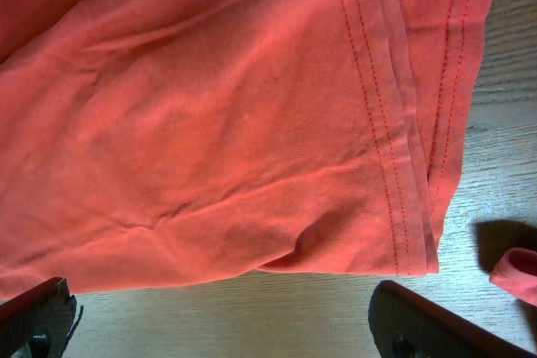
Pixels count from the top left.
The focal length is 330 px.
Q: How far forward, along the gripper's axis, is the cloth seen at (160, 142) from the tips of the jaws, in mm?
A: 115 mm
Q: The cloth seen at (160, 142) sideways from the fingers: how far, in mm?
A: left by 37 mm
